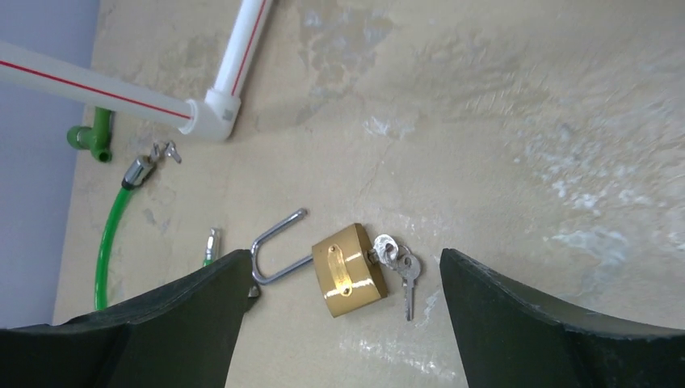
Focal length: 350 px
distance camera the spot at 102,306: About 48.8 centimeters.
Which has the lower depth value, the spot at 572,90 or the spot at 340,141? The spot at 572,90.
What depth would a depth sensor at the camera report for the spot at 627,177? About 17.9 centimeters.
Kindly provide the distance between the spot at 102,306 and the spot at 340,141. About 44.3 centimeters.
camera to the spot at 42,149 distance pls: About 62.9 centimeters.
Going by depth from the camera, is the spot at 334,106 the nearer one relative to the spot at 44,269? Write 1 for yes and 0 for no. 1
